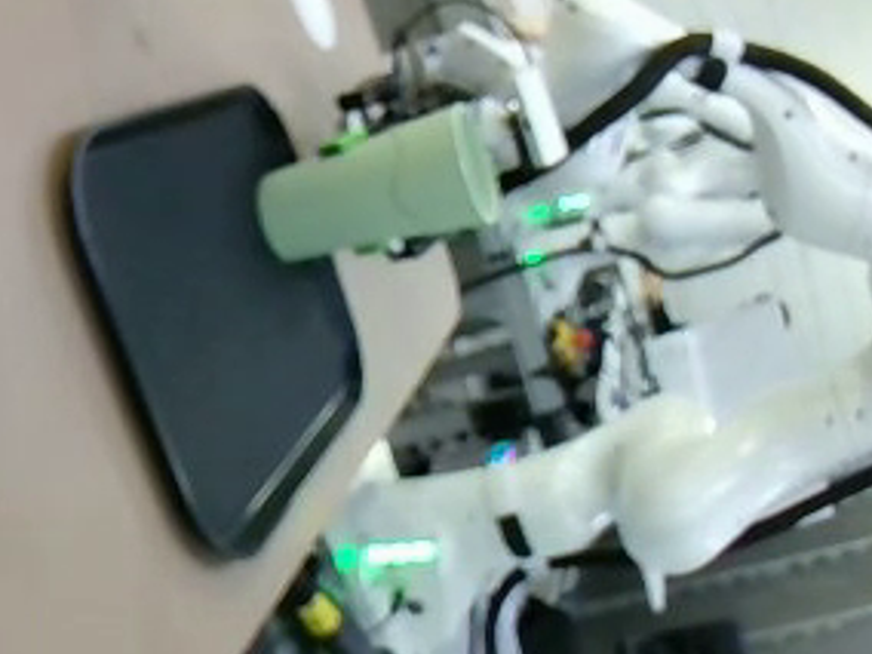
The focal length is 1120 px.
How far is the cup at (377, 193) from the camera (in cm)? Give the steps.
Physical span ≈ 6.9 cm
Endpoints: (361, 143), (392, 237)
Span in pixels = √((392 - 361)² + (237 - 143)²) = 99 px
Distance from the camera = focal length × physical span / span in pixels = 1120 × 6.9 / 99 = 78.1 cm
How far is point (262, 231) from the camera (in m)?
0.802
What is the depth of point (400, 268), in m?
1.098
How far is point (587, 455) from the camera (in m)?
1.129
